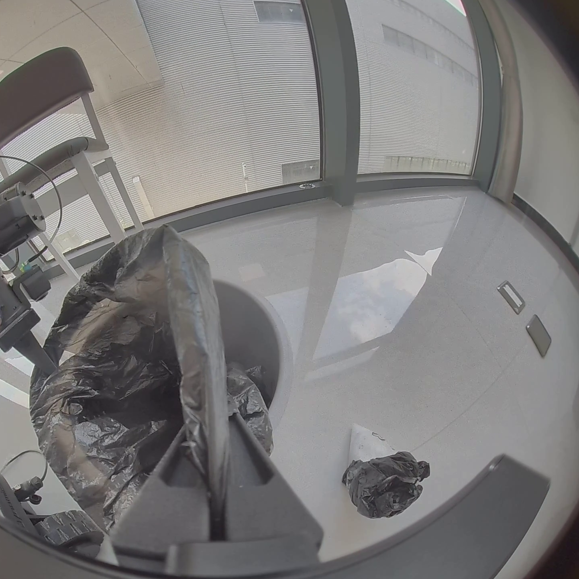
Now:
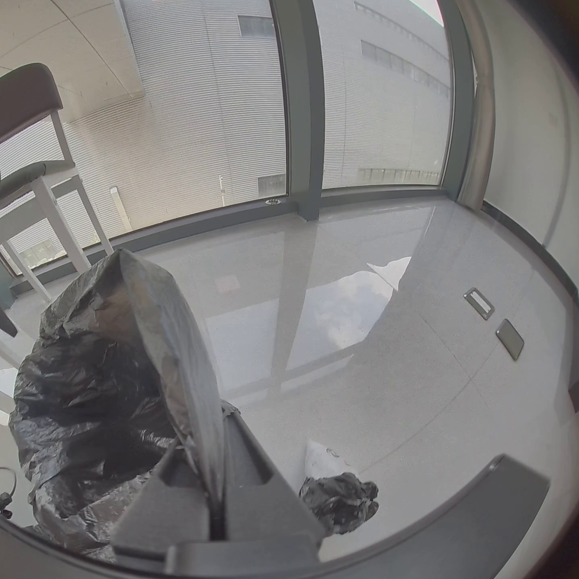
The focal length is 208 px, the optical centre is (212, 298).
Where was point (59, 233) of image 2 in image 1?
[102, 211]
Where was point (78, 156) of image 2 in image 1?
[107, 140]
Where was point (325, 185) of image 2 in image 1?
[359, 170]
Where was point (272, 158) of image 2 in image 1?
[298, 144]
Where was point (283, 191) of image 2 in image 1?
[316, 176]
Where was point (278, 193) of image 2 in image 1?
[311, 178]
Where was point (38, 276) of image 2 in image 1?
[70, 260]
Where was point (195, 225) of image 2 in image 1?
[227, 209]
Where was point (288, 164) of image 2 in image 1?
[322, 149]
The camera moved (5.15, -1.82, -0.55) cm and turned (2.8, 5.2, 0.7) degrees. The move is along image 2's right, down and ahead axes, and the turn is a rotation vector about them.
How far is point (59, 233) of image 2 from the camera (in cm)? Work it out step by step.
In image 1: (102, 211)
Lens distortion: too large to triangulate
Depth by eye ≈ 32.4 cm
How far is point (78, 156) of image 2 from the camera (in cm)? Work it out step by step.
In image 1: (107, 140)
Lens distortion: too large to triangulate
Depth by eye ≈ 60.7 cm
